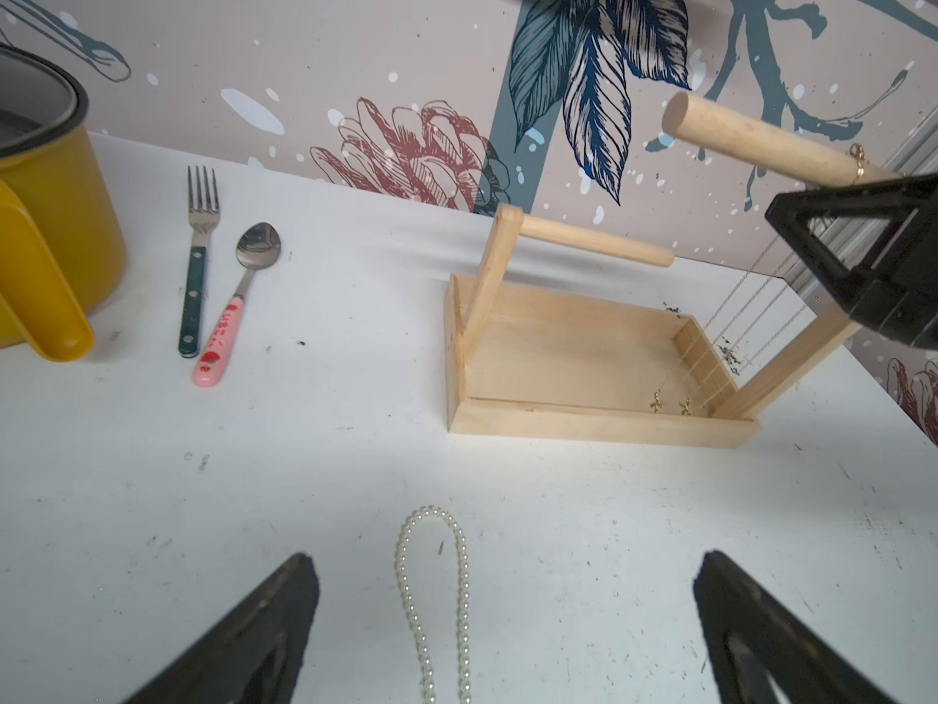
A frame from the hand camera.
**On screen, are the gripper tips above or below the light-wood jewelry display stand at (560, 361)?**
below

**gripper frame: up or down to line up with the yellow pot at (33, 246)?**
up

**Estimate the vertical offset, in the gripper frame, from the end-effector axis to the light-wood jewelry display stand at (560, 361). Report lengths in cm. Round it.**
11 cm down

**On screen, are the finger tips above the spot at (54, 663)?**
yep

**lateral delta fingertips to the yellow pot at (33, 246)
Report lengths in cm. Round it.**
24 cm left

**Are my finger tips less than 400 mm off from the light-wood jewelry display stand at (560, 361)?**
yep

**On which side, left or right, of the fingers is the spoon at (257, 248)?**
left

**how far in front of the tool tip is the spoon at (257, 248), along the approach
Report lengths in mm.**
303 mm

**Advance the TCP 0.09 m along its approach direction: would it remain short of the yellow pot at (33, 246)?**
yep

